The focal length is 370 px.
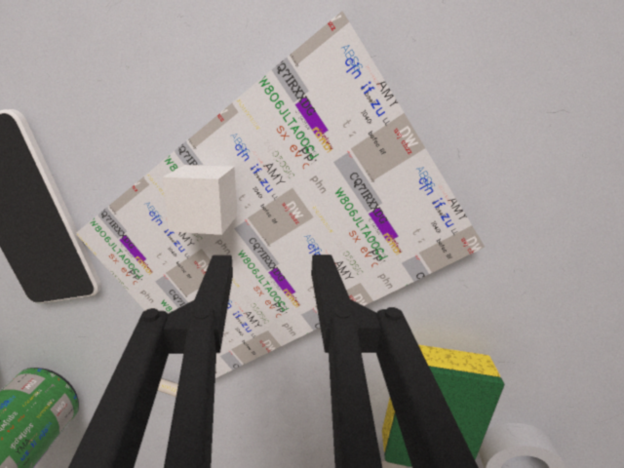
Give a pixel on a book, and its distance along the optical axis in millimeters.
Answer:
[293,201], 226 millimeters

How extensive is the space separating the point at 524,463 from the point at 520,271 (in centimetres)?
16.8

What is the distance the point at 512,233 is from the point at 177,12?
0.235m

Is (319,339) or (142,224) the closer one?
(142,224)

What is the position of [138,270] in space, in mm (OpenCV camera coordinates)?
(-126, 27, 254)

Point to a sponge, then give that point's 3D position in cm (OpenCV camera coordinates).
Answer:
[463, 394], at (9.7, 10.5, 25.2)

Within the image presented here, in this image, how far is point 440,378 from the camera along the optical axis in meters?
0.249

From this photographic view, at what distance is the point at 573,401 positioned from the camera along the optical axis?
280 millimetres

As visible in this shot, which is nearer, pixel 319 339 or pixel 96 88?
pixel 96 88

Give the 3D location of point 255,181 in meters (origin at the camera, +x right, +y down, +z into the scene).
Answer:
(-0.035, -0.032, 0.223)

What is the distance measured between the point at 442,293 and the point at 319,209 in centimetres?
10.3

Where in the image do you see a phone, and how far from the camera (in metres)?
(21, 206), 0.246 metres

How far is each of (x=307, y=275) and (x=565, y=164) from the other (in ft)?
0.520

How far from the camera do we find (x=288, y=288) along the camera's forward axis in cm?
25.0

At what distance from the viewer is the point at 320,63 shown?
0.196 meters

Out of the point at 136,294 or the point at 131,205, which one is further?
the point at 136,294

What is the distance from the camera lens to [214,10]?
200mm

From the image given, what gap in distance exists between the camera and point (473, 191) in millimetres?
229

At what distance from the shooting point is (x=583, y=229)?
0.233 metres

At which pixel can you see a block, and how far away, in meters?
(200, 199), 0.196 meters

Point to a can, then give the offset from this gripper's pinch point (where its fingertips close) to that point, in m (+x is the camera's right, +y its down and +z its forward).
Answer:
(11, 425), offset (-0.220, 0.138, 0.120)

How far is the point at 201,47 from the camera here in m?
0.208
